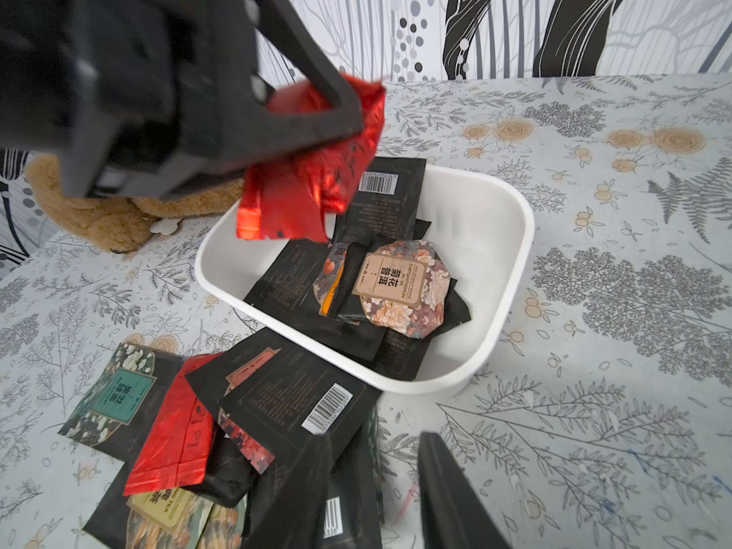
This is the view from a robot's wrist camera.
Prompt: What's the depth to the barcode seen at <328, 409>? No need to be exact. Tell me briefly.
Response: The camera is 8 in from the barcode seen at <328, 409>.

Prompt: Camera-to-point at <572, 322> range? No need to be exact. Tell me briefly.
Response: Approximately 8 in.

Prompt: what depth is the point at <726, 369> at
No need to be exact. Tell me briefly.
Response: Estimated at 7 in.

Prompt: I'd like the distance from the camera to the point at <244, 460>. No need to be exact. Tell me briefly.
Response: Somewhere near 8 in.

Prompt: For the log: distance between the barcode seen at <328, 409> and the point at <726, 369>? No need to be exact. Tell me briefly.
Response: Best guess: 10 in.

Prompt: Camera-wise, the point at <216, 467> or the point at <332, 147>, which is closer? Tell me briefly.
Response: The point at <332, 147>, by the look of it.

